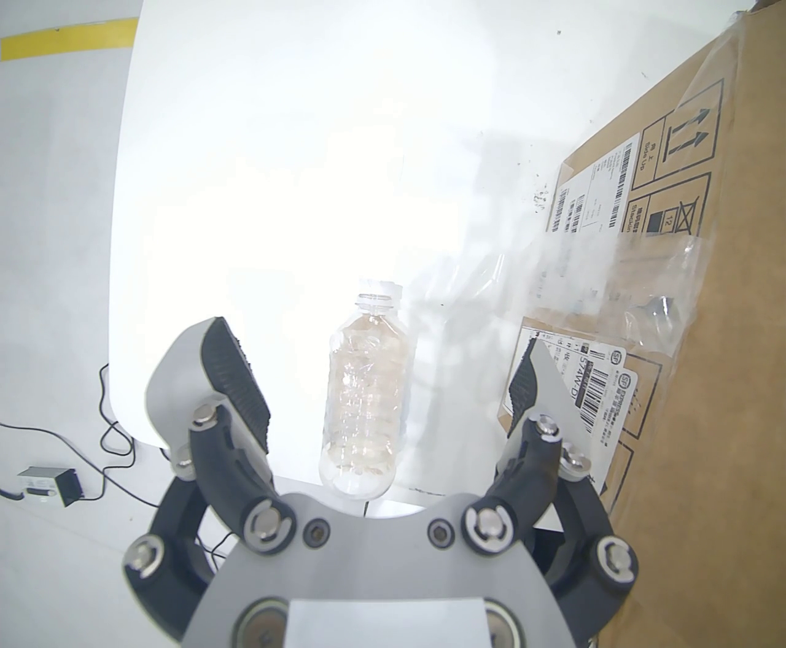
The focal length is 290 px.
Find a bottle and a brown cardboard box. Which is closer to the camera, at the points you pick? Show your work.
Bottle: pixel (369, 351), depth ≈ 26.1 cm
Brown cardboard box: pixel (694, 482), depth ≈ 9.3 cm
Depths: 9.3 < 26.1
Closer: brown cardboard box
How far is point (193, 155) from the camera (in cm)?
26.2
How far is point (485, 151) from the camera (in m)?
0.24
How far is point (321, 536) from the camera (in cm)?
6.0
